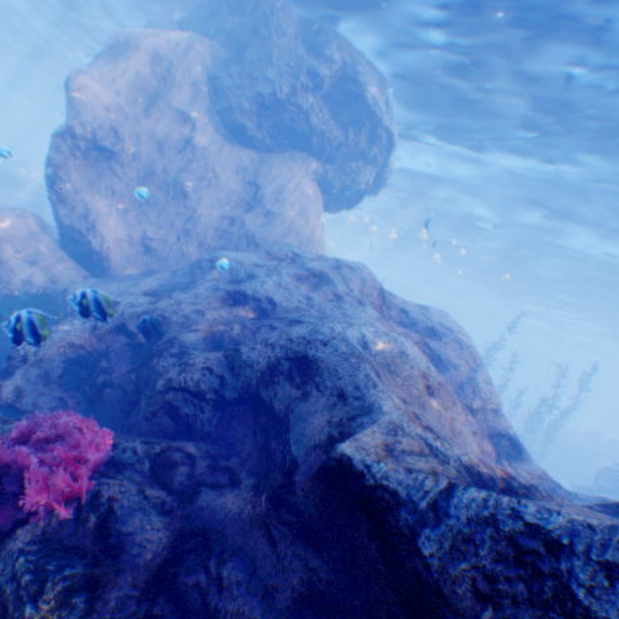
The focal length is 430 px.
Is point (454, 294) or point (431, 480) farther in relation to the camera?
point (454, 294)

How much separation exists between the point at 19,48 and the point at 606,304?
48.2 m

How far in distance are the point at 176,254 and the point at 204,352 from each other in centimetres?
760

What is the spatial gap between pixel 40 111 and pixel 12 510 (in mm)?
68586

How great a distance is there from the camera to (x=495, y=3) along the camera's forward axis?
11.8 metres

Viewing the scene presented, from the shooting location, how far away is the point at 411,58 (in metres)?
15.1

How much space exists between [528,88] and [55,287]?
49.2 ft

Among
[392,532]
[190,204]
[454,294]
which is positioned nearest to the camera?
[392,532]

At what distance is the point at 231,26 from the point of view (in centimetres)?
1539

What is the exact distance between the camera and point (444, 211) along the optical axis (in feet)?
94.3

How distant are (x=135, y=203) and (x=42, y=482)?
36.7 feet

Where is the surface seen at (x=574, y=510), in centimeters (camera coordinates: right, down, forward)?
(199, 154, 329)

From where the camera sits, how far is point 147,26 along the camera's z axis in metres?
19.7

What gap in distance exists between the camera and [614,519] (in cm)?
314

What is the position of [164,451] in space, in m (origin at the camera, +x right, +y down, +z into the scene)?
(-1.75, 1.72, 4.86)

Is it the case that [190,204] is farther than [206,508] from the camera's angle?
Yes

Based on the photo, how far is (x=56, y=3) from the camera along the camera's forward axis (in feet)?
72.0

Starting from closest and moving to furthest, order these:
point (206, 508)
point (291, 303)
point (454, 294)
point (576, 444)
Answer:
point (206, 508) → point (291, 303) → point (576, 444) → point (454, 294)

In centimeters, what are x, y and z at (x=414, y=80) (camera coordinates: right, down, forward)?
(357, -791, 1629)

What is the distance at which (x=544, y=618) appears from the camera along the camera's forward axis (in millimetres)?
2234

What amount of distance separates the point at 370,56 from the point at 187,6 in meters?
7.43

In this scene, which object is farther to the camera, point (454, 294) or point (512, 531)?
point (454, 294)

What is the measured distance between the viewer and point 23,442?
3765 millimetres
